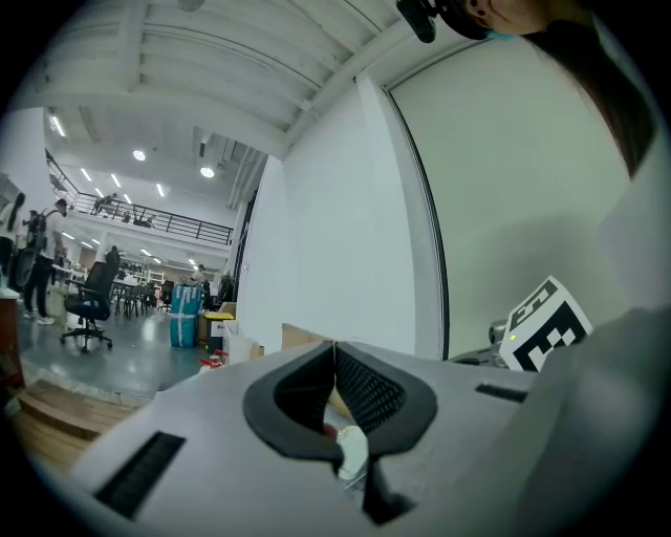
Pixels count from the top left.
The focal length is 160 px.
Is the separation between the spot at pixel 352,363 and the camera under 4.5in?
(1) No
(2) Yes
(2)
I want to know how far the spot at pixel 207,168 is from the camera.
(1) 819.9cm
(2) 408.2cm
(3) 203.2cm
(2)
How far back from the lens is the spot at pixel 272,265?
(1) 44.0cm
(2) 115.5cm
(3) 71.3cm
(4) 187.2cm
(2)
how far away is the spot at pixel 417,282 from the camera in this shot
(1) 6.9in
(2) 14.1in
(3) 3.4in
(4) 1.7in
(2)
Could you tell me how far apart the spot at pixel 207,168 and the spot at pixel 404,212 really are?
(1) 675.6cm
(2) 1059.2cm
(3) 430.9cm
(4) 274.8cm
(1)
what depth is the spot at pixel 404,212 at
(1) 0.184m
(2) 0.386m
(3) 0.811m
(2)
